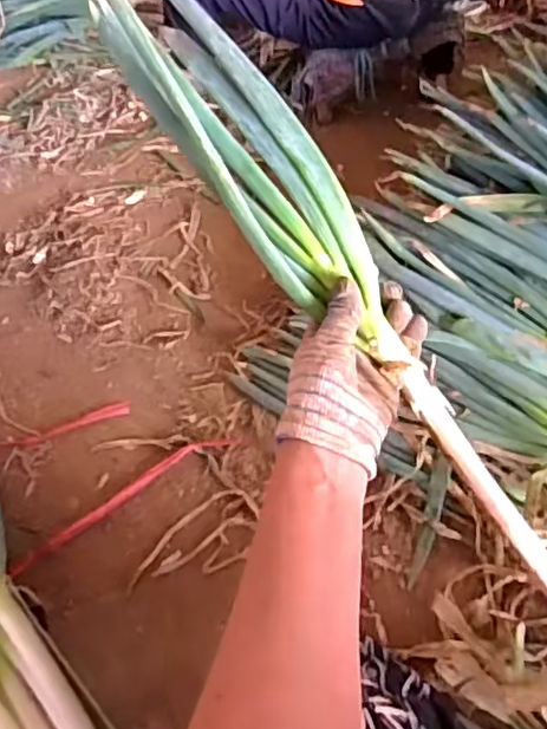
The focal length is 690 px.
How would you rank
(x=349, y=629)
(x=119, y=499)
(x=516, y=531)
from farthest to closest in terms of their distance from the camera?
(x=119, y=499) > (x=516, y=531) > (x=349, y=629)

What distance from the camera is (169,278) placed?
1315mm

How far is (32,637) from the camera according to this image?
83.6 centimetres

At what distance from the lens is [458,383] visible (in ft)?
3.172

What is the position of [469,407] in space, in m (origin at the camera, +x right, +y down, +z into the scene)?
(0.273, 0.056, 0.962)

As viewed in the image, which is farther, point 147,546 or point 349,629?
point 147,546

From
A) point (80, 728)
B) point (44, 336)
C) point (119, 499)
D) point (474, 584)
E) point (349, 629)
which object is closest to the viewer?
point (349, 629)

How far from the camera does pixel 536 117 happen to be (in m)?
0.968

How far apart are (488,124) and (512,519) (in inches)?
29.52

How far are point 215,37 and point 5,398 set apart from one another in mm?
839

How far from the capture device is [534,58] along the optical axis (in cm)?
100.7

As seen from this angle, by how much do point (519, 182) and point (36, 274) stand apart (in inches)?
36.65

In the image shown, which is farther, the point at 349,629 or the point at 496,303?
the point at 496,303

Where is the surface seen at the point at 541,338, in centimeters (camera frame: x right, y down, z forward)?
(37.3, -3.8, 94.8)

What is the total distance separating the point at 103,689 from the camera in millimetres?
929

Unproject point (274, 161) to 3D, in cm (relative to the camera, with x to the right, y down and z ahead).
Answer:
(0.1, -16.2, 53.0)

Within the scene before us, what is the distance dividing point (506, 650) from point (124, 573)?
493 millimetres

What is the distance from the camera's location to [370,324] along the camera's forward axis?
51.9 cm

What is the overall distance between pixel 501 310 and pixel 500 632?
413mm

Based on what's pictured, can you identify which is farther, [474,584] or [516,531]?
[474,584]

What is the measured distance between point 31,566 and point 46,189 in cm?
89.8

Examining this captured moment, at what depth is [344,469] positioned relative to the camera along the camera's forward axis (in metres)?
0.461

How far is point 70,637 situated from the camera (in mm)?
949
